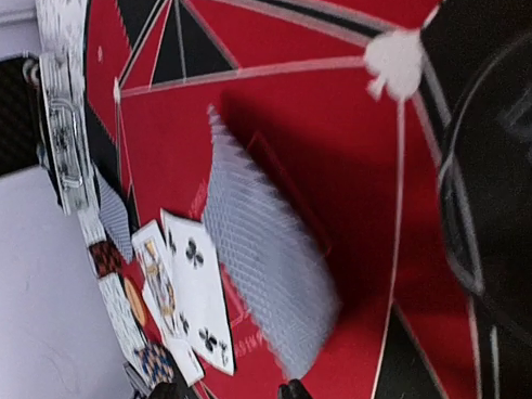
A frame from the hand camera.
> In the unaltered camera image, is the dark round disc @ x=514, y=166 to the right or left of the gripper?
right
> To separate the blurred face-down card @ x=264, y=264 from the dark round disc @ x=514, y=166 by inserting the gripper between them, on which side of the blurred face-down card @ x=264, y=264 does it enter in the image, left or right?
right
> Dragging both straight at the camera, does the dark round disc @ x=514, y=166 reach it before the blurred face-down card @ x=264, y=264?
yes
